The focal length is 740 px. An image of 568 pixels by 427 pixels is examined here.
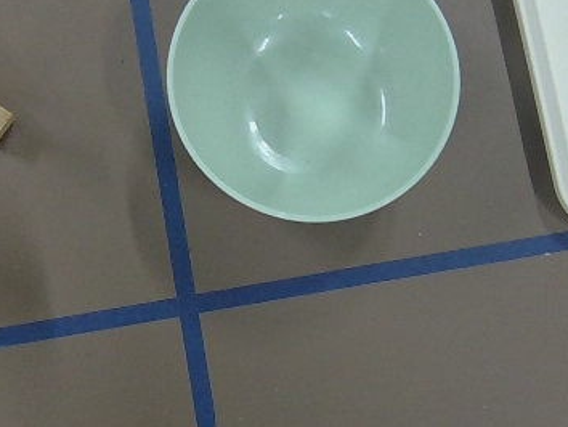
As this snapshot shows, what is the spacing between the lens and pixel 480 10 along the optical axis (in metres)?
0.411

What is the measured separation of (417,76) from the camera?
1.182ft

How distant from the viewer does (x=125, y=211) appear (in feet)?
1.276

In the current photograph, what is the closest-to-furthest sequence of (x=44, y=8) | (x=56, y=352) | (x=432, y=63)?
(x=432, y=63) < (x=56, y=352) < (x=44, y=8)

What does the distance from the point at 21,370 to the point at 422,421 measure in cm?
20.7

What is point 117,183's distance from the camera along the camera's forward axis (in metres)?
0.391

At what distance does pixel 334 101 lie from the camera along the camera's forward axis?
1.256 ft

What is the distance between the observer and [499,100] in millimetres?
404

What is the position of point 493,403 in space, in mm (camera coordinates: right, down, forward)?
(109, 99, 383)

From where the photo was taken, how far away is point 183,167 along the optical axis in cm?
39.3

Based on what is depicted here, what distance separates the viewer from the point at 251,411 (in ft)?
1.236

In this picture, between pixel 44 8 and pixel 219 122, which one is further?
pixel 44 8

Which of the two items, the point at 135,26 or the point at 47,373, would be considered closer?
the point at 47,373

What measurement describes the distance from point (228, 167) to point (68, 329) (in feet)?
0.395

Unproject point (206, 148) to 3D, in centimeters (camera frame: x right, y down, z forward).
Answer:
(-3.6, -3.0, 34.8)

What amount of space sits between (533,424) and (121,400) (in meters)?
0.213

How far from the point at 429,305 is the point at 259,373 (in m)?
0.095

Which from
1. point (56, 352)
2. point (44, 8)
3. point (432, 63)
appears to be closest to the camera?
point (432, 63)

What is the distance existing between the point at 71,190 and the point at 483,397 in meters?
0.240

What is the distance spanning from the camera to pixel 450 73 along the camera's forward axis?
1.132 ft

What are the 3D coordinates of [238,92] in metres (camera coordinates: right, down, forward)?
(-0.023, -0.061, 0.378)

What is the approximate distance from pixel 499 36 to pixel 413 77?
0.077 m
